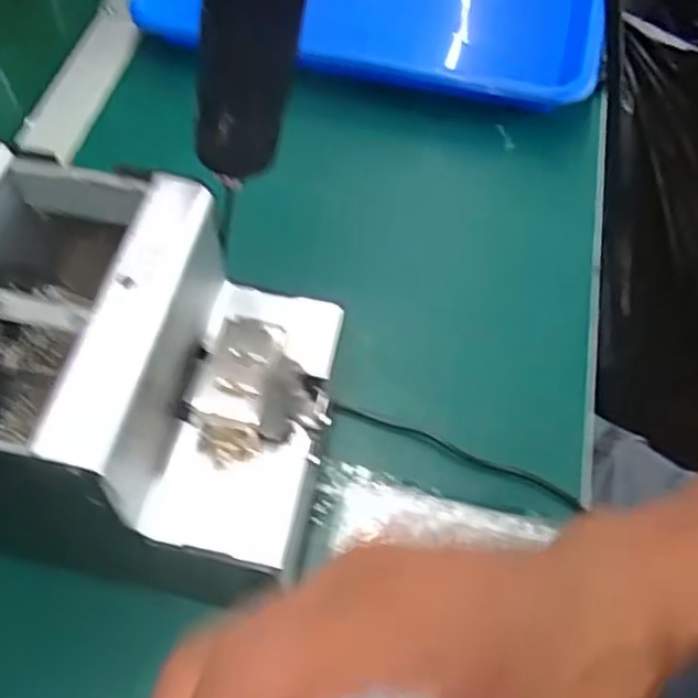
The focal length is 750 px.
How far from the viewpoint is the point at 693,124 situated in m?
0.715

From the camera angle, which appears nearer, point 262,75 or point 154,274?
point 262,75

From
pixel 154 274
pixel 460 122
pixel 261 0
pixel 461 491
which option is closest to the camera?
pixel 261 0

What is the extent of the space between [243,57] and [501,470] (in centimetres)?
23.4

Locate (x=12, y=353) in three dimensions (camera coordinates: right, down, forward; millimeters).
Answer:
(-146, 2, 319)

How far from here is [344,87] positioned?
54.0 centimetres

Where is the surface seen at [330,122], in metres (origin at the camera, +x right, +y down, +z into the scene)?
(-0.014, -0.164, 0.538)

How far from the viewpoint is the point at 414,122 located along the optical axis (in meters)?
0.535

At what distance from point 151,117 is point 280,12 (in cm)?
35.0

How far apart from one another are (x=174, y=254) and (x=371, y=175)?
0.880 ft

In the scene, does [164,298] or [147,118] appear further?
[147,118]

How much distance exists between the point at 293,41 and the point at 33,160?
0.392ft

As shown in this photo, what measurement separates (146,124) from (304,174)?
0.136m

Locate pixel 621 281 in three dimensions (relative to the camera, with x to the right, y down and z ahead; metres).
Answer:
(0.241, -0.061, 0.677)

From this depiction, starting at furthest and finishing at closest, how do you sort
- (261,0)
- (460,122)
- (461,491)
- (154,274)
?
(460,122)
(461,491)
(154,274)
(261,0)

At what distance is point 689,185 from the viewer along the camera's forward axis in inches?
30.72

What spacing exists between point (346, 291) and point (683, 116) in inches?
15.33

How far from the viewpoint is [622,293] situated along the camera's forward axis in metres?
0.686

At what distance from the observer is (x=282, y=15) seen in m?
0.249

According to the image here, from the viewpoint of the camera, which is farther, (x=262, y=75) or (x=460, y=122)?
(x=460, y=122)

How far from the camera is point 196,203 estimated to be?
0.293 m

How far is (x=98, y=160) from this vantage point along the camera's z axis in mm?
580

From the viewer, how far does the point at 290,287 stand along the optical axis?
1.803 ft
